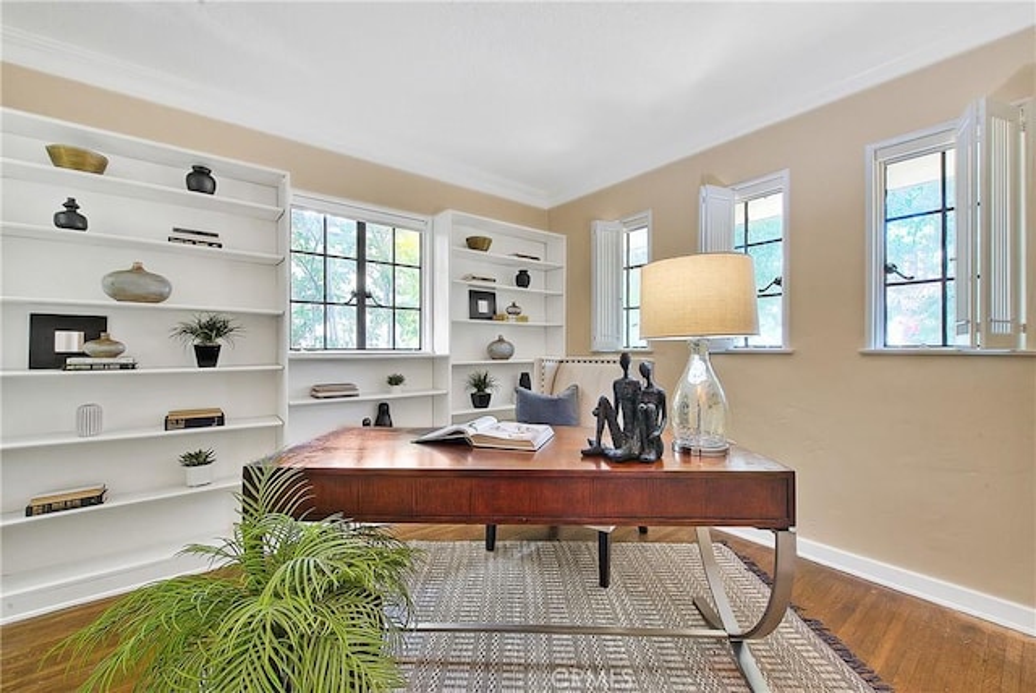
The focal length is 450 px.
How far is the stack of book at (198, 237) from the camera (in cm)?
256.1
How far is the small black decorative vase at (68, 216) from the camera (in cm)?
218.9
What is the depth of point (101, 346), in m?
2.25
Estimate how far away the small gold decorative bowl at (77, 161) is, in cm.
216.2
